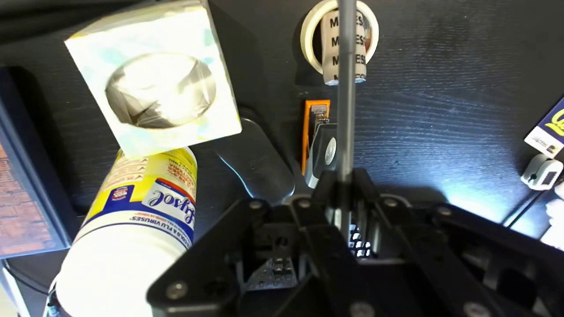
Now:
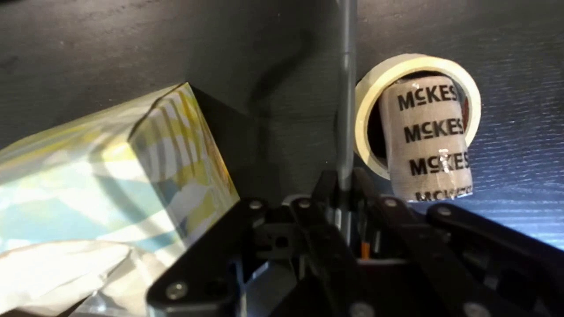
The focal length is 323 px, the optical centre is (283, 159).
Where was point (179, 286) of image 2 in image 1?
on the gripper
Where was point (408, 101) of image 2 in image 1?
[335, 22]
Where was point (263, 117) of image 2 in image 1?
[250, 26]
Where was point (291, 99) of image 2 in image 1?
[268, 16]
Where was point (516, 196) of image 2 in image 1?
[400, 100]
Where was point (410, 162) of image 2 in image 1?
[333, 57]
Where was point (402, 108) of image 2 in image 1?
[332, 26]
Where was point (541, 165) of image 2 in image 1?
[416, 81]
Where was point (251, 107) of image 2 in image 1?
[243, 18]
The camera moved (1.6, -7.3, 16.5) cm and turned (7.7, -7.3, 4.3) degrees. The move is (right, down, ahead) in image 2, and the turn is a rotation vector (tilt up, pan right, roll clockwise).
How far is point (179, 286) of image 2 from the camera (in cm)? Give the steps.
Same point in image 1: it moves with the camera, so can't triangulate
Estimated depth: about 8.5 cm
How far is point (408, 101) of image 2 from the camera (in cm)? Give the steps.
Same point in image 1: (335, 22)
Lens distortion: small
With the camera's turn undone = (335, 22) rotated by (-7.7, 7.3, -4.3) degrees = (366, 63)
Disparity in x = 366 - 408 = -42 px
Pixels from centre = 366 - 283 = 83 px
Depth = (focal length * move right - pixels from centre * move ahead) / disparity = (323 * 1.6 - 83 * 16.5) / (-42) = (516.8 - 1369.5) / (-42) = -852.7 / (-42) = 20.3 cm
